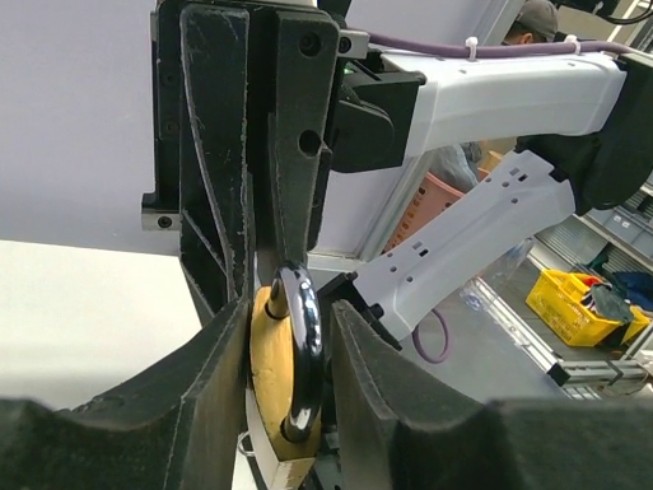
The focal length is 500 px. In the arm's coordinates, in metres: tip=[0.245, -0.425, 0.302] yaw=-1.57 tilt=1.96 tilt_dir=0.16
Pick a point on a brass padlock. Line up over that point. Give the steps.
Brass padlock: at (284, 396)
Going straight down, the gripper lands: below the picture
Offset right in the picture ≈ 0.002 m
Offset up in the picture ≈ -0.033 m (as if seen from straight overhead; perspective puts the point's pixel above the landing spot)
Picture right, in the arm's axes = (cos(yaw), sin(yaw)) = (cos(-1.57), sin(-1.57)) = (0.001, -1.000)
Picture up, in the arm's axes = (-sin(yaw), cos(yaw)) = (1.000, 0.001)
Move = offset right * picture right + offset up * picture up = 0.002 * (0.001, -1.000) + (-0.033) * (1.000, 0.001) = (-0.033, -0.002) m
Goal = tip + move = (0.245, -0.425) + (-0.033, -0.002) = (0.212, -0.427) m
Distance to move = sqrt((-0.033)^2 + (-0.002)^2) = 0.033 m
Lined up already (within 0.02 m)? 0.033 >= 0.02, so no
